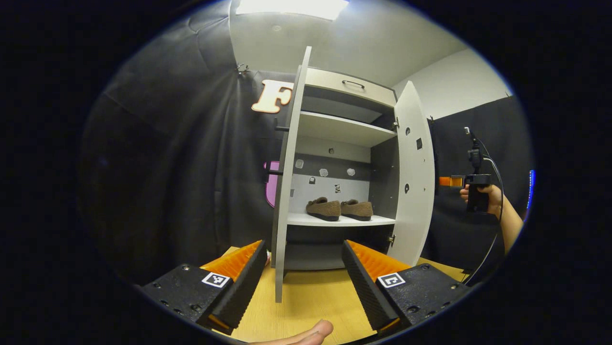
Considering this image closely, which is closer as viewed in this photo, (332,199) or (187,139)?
(187,139)

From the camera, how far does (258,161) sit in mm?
820

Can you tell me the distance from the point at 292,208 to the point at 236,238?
41.5 centimetres

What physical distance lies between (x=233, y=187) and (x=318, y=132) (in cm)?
56.6

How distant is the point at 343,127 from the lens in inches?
25.35

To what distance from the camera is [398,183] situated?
1.842ft

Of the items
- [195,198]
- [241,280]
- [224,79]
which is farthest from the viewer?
[224,79]

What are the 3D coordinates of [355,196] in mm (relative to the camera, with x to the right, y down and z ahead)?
(270, 147, 802)

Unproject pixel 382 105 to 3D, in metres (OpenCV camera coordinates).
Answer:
(0.375, -0.375, 0.626)

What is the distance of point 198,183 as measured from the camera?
58.7cm

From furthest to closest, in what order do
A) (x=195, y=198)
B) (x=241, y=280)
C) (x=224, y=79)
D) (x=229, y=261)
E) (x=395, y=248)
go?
(x=224, y=79)
(x=195, y=198)
(x=395, y=248)
(x=229, y=261)
(x=241, y=280)

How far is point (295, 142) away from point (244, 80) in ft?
3.251

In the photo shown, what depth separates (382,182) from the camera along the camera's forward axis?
0.687 metres

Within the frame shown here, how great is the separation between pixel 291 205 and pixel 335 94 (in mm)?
648

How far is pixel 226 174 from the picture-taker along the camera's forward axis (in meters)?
0.773

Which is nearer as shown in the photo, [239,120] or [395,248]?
[395,248]

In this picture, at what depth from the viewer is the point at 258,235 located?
31.10 inches

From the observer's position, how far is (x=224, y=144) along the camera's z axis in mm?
767

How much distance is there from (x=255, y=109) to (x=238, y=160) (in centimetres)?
37.1

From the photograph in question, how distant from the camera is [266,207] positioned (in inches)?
31.86

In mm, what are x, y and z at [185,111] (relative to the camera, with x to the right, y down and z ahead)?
(-499, -295, 443)

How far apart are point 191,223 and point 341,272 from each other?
731 millimetres

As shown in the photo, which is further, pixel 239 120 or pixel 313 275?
pixel 239 120
